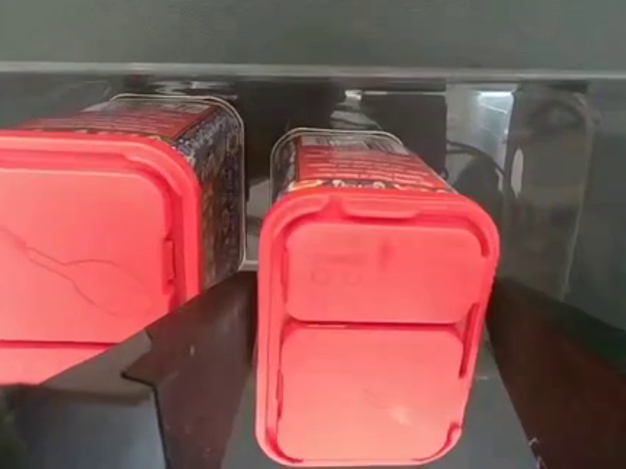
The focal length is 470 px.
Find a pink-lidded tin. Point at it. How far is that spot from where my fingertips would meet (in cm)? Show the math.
Where the fingertips would meet: at (378, 289), depth ~ 10.9 cm
Pink-lidded tin: at (372, 327), depth ~ 9.3 cm
Forward = object depth - fingertip depth = 9.3 - 10.9 = -1.6 cm
Right of the fingertips ~ -0.3 cm
Down from the fingertips ~ 0.5 cm
Straight-line distance = sqrt(forward**2 + right**2 + down**2) = sqrt((-1.6)**2 + (-0.3)**2 + 0.5**2) = 1.7 cm
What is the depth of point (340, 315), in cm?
9.1
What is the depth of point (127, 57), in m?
0.156
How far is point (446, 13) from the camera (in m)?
0.160
